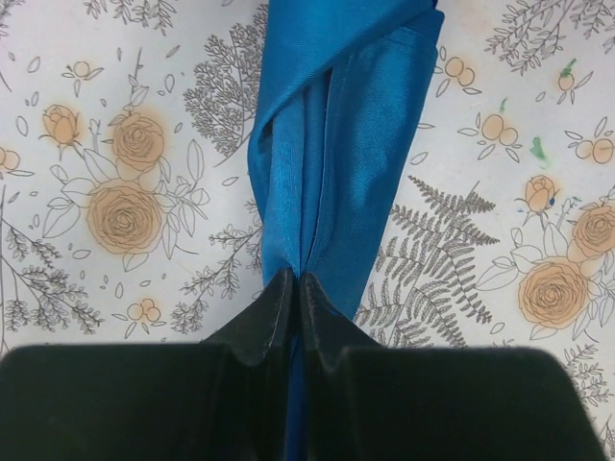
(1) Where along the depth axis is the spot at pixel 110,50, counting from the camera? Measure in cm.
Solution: 18.5 cm.
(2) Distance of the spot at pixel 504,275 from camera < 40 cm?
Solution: Yes.
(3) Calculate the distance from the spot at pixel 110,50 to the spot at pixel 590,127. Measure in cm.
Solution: 24.8 cm.
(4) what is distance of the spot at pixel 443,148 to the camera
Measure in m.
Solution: 0.195 m.
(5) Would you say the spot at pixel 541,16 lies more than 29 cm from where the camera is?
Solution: No.
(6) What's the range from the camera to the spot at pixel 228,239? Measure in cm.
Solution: 20.0 cm.
